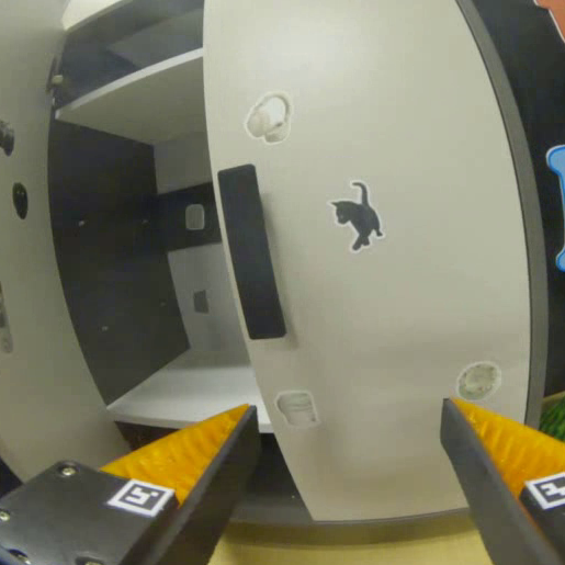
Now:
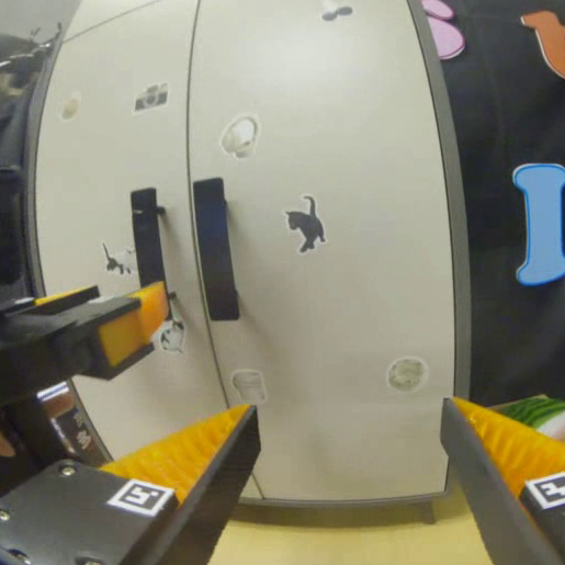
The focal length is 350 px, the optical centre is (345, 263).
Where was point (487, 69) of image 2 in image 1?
[507, 50]
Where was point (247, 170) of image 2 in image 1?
[281, 155]
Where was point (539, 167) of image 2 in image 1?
out of view
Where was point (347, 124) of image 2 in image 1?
[394, 99]
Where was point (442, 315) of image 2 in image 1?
[515, 311]
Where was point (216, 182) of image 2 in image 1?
[247, 170]
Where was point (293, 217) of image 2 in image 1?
[342, 209]
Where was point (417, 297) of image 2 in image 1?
[488, 293]
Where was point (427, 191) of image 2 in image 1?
[491, 172]
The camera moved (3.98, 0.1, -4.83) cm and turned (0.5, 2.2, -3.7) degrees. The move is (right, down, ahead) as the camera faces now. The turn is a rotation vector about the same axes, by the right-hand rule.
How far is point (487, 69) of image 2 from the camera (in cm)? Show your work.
In image 1: (507, 50)
Lens distortion: too large to triangulate
Depth ≈ 63.2 cm
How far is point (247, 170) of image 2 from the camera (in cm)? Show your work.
In image 1: (281, 155)
Lens distortion: too large to triangulate
Depth ≈ 32.7 cm
